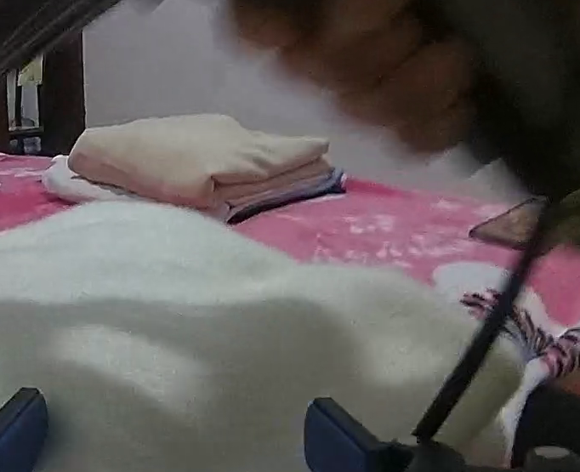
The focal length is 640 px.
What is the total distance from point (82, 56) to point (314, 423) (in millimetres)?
2281

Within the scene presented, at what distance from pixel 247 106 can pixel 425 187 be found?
582 millimetres

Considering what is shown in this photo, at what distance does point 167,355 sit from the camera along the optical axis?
16.6 centimetres

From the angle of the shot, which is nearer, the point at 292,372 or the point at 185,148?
the point at 292,372

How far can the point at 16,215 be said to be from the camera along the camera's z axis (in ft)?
2.171

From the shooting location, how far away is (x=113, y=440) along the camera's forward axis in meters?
0.140

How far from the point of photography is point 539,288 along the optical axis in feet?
1.555

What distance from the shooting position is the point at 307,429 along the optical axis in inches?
5.36

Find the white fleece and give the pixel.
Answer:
(173,326)

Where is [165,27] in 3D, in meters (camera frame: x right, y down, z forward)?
(-0.377, -0.665, 1.914)

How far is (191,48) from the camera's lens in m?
1.863

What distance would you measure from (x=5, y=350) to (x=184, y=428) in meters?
0.059

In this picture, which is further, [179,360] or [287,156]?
[287,156]

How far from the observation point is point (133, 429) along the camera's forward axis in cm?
14.4

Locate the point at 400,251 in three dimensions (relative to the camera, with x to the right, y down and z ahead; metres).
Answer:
(0.091, 0.012, 0.515)

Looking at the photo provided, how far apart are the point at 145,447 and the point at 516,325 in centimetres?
30.9

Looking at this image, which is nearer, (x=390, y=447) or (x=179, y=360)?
(x=390, y=447)

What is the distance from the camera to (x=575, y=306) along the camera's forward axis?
0.459m
